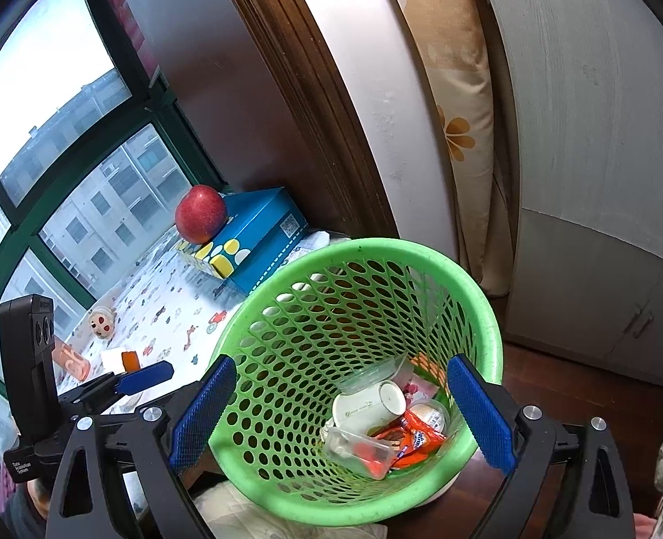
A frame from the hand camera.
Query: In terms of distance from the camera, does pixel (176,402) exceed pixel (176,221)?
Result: Nope
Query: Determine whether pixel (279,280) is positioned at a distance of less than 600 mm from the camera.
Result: Yep
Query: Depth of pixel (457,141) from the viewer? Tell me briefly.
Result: Pixel (457,141) is at a depth of 469 mm.
